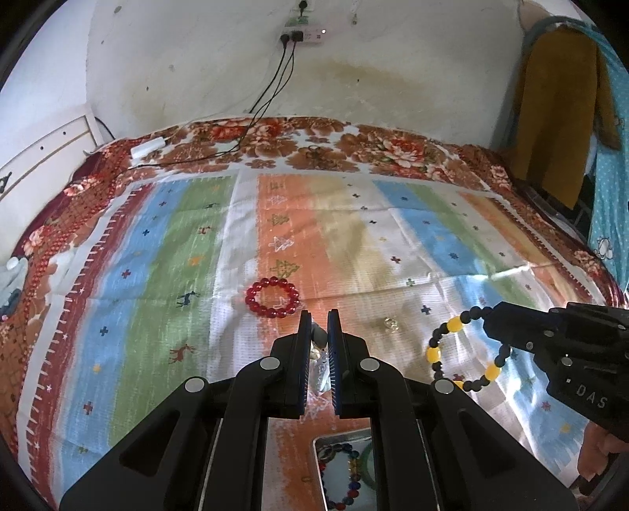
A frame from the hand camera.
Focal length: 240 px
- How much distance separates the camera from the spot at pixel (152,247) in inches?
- ~14.3 inches
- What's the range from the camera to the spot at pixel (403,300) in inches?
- ~13.4 inches
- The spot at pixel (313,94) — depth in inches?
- ~31.5 inches
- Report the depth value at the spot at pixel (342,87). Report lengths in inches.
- ~31.1 inches
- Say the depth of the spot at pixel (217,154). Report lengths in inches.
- ~26.9 inches
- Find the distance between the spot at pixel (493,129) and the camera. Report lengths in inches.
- ~37.3 inches
